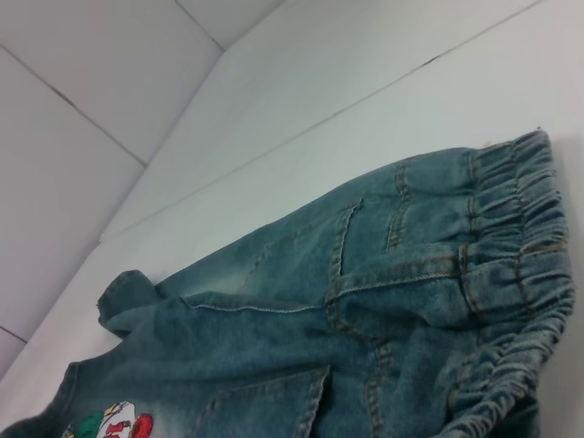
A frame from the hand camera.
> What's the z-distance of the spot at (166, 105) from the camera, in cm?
Approximately 114.0 cm.
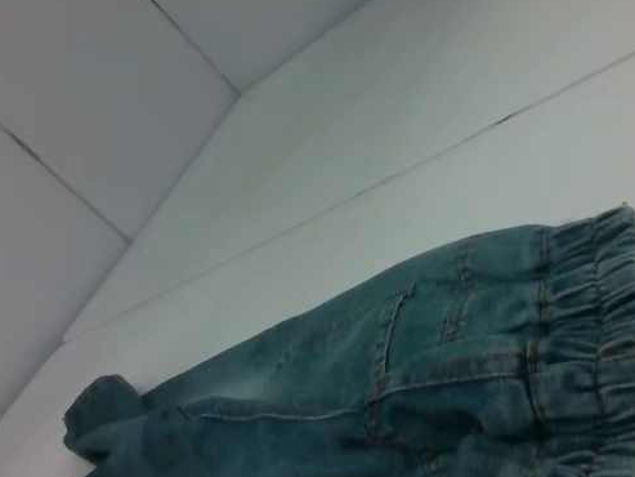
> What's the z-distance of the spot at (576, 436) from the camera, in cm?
Approximately 27.6 cm.
